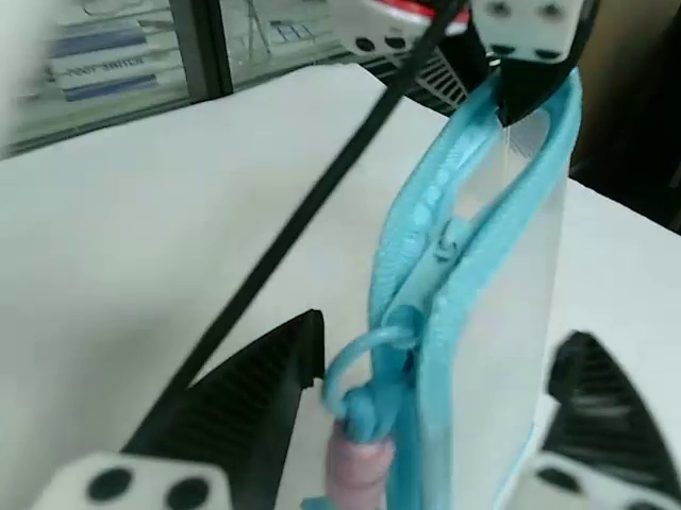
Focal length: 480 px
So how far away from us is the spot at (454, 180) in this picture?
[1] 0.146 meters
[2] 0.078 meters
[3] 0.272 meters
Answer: 1
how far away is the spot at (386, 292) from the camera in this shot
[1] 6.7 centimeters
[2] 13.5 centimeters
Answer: 2
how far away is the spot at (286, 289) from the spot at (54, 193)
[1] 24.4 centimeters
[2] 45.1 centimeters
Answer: 1
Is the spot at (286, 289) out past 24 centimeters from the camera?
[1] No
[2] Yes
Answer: 2
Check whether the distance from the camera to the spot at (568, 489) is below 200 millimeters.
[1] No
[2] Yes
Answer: 2
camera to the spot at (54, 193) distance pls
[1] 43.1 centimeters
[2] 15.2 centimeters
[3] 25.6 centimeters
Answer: 1
